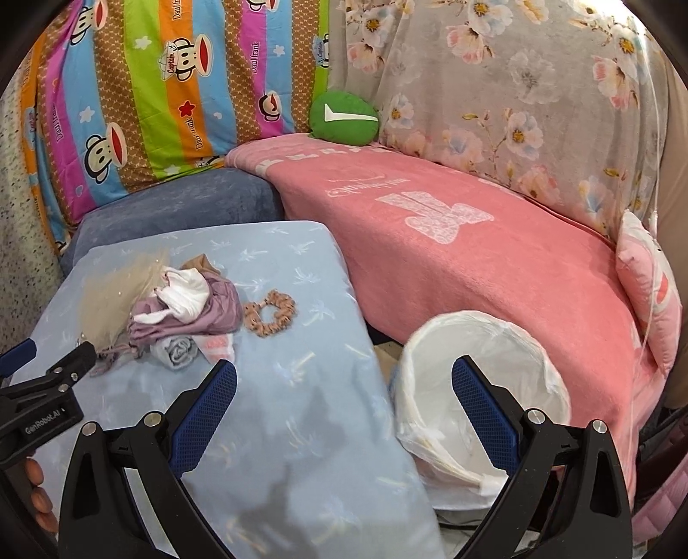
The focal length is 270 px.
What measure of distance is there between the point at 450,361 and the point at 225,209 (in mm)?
734

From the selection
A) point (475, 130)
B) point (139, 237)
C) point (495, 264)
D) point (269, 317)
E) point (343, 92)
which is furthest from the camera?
point (343, 92)

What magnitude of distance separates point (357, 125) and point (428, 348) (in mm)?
1162

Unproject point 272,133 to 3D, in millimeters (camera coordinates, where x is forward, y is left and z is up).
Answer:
(1063, 342, 727)

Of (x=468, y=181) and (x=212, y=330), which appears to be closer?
(x=212, y=330)

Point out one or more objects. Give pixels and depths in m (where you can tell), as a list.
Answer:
- white plastic bag (520,369): 0.337 m
- pink blanket (473,258): 0.434 m
- striped cartoon-monkey fabric (164,86)
- small green cushion (344,118): 1.099 m

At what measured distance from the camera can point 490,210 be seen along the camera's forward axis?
62.5 cm

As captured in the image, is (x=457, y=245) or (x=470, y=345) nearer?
(x=470, y=345)

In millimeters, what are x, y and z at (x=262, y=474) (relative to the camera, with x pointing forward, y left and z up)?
(193, 76, -171)

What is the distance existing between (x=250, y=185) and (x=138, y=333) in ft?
2.227

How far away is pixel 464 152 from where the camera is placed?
0.904 m

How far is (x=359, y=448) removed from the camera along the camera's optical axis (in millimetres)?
223

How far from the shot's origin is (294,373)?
0.940 ft

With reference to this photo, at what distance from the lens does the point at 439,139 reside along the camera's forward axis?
95.0 centimetres

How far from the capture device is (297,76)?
0.938 metres

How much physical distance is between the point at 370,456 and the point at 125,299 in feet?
1.087

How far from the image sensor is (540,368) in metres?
0.300

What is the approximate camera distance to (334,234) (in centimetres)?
61.1
